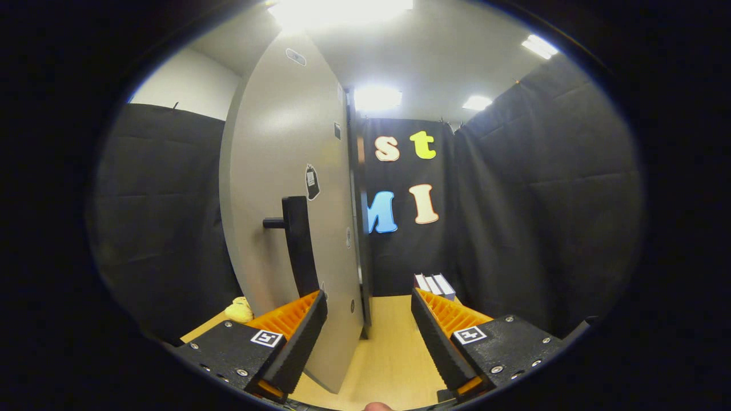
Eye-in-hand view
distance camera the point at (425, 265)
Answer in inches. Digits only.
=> 47.0
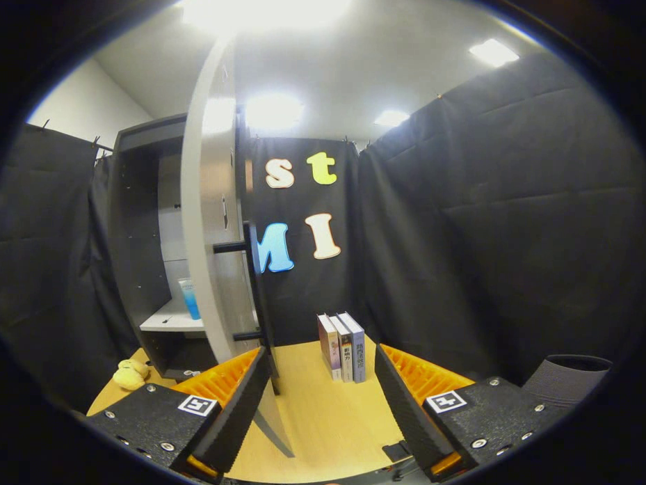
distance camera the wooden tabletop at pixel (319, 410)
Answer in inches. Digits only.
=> 18.3
